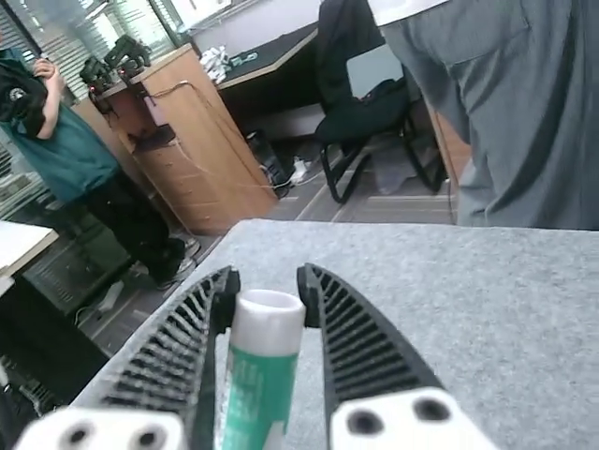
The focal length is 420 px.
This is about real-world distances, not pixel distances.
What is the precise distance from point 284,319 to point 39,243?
136.5 centimetres

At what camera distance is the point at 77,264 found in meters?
2.33

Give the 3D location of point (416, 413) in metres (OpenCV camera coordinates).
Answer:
(0.022, 0.035, 0.077)

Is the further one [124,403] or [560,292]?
[560,292]

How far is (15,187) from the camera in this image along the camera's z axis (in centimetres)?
212.8

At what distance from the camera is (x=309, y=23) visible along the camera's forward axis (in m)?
2.23

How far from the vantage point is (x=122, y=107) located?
6.966 feet

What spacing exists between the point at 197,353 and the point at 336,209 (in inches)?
75.18

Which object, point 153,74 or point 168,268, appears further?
point 168,268

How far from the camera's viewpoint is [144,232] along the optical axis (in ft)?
6.70

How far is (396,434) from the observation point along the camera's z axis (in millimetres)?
73

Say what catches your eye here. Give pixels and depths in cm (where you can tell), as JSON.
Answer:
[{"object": "wooden drawer cabinet", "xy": [193, 140], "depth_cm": 194.9}, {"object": "dark-topped desk", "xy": [276, 52], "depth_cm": 204.3}, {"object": "glue stick", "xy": [255, 374], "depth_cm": 12.0}, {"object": "black office chair", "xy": [361, 121]}]

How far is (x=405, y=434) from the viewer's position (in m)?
0.07

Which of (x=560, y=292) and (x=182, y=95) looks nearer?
(x=560, y=292)

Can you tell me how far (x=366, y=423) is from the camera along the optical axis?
7.7 cm

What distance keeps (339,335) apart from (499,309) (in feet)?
1.16

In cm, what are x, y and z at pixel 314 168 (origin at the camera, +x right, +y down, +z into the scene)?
(12.3, -30.6, 248.6)

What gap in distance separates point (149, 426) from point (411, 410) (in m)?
0.05
